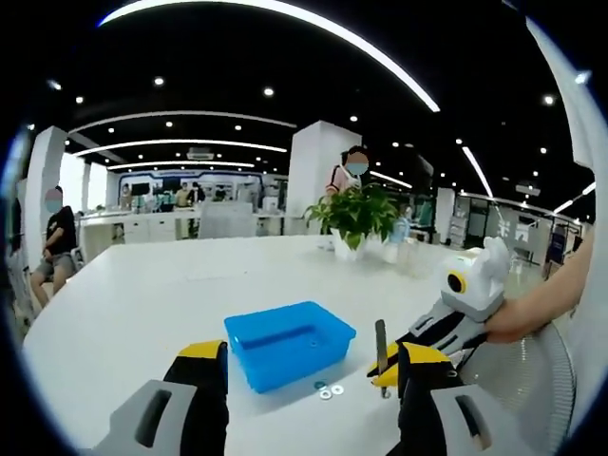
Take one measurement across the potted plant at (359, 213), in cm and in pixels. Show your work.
Real size ~ 29.2 cm
Edges: (333, 234), (386, 194)
Size in the image = sqrt((386 - 333)**2 + (234 - 194)**2) = 66 px
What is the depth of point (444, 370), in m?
0.06
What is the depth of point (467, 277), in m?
0.15
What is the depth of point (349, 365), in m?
0.27
